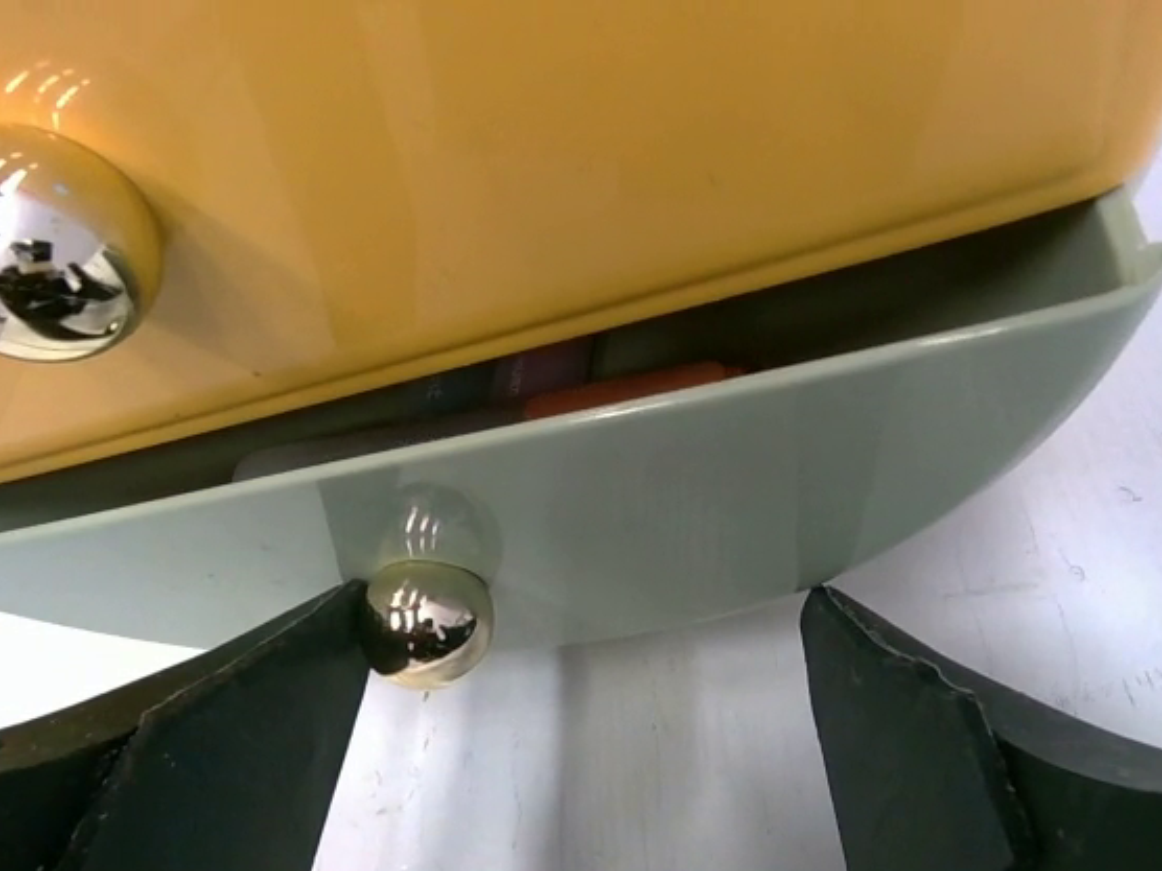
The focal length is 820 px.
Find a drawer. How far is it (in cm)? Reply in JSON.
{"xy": [916, 370], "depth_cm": 9.0}
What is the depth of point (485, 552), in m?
0.125
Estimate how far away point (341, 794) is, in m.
0.197
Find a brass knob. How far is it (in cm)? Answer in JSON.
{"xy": [57, 239], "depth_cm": 7.9}
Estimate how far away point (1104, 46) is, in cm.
7.5
